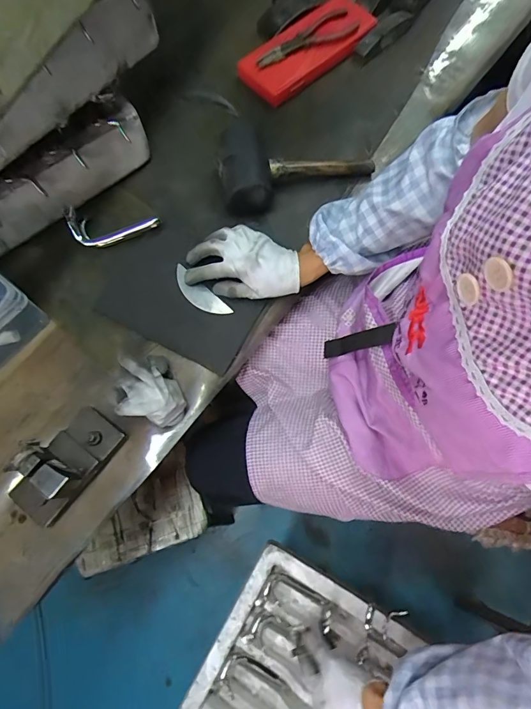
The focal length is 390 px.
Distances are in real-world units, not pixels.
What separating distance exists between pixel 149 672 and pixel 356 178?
136.6cm

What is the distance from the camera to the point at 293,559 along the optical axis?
26.15 inches

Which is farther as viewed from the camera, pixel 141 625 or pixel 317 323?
pixel 141 625

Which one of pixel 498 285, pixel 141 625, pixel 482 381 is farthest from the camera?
pixel 141 625

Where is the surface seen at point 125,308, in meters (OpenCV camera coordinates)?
(-0.198, -0.065, 0.556)

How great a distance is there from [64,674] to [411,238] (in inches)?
56.17

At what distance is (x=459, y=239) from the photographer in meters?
0.248

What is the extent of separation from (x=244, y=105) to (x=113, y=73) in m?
0.222

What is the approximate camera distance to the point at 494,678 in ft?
1.127

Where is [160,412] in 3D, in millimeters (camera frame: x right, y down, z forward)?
(-121, 66, 452)

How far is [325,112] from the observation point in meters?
0.707

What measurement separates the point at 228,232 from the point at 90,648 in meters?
1.250

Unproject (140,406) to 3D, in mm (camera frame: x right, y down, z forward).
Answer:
(-142, 59, 445)

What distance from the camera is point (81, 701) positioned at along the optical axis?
1091 millimetres

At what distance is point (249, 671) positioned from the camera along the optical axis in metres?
0.632

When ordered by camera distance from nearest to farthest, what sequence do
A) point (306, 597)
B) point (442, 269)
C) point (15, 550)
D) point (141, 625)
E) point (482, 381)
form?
1. point (482, 381)
2. point (442, 269)
3. point (15, 550)
4. point (306, 597)
5. point (141, 625)

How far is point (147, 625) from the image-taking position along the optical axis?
3.769 ft

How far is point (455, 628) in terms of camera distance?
1.016 meters

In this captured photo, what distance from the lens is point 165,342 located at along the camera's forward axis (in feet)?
1.778

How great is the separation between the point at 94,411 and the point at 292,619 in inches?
18.61

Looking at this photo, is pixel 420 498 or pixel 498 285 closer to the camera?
pixel 498 285

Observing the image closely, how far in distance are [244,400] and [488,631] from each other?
2.987 ft

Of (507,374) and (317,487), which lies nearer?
(507,374)
